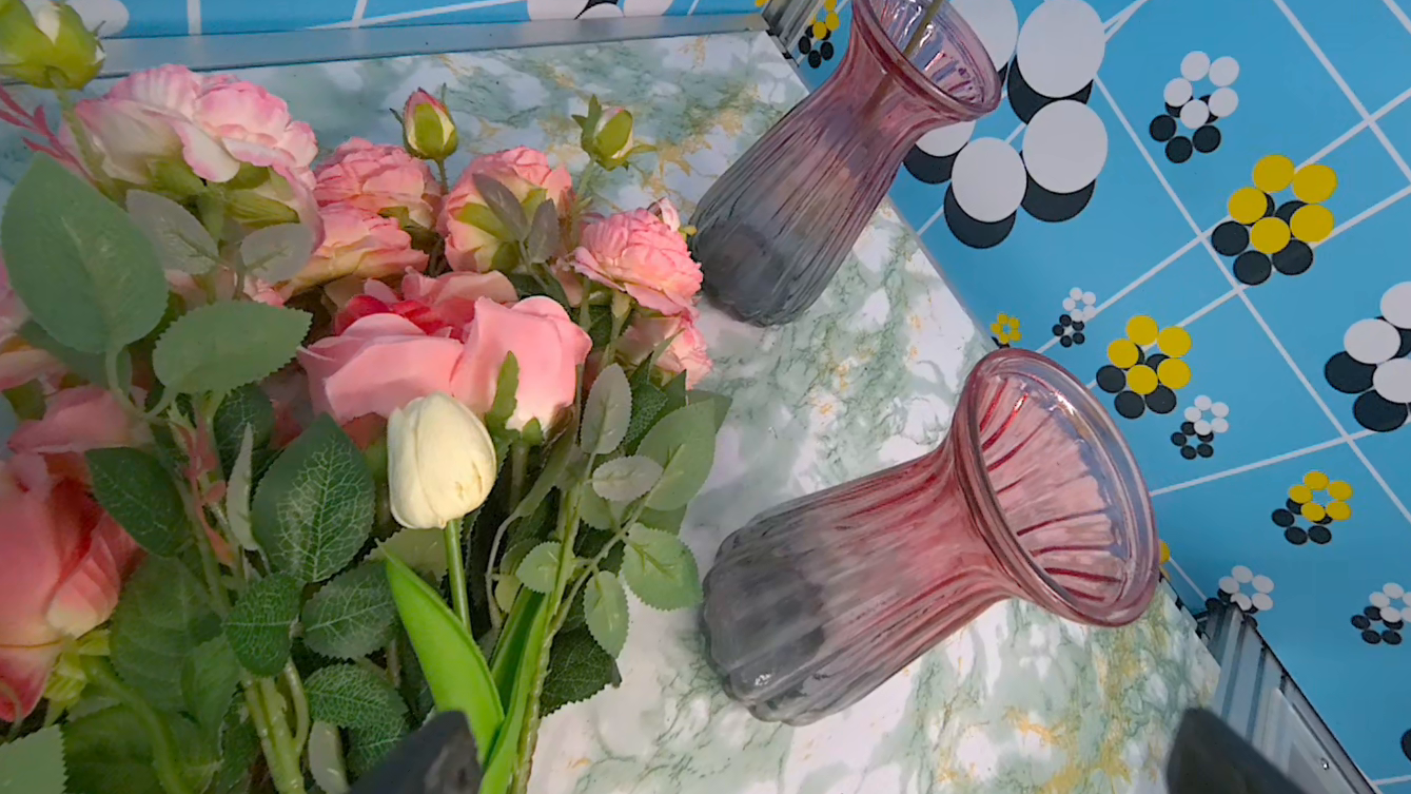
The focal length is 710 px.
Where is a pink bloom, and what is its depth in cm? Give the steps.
Location: (631, 250)
Endpoints: (591, 220), (701, 277)
Apparent size = sqrt((701 - 591)^2 + (277 - 220)^2) = 124 px
Real size: about 6.0 cm
Depth = focal length * real size / apparent size = 710 * 6.0 / 124 = 34.4 cm
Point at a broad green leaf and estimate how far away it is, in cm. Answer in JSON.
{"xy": [83, 264], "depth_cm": 21.3}
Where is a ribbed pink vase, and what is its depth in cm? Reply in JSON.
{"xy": [870, 566], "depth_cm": 28.8}
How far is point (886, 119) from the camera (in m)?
0.383
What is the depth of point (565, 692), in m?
0.297
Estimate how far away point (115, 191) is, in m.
0.236
